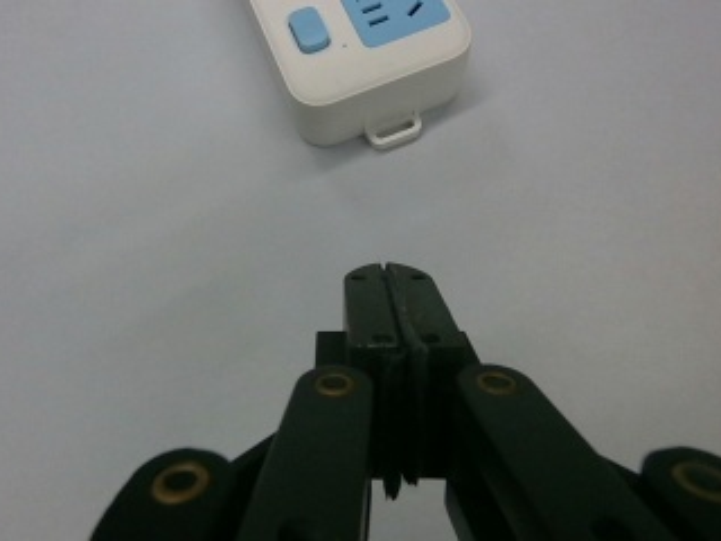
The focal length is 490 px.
The camera's distance to pixel (x=70, y=222) is greater than its distance to pixel (x=393, y=460) by 4.3 inches.
The depth of pixel (x=449, y=71) is 7.1 inches.
The depth of pixel (x=539, y=127) is 7.8 inches.
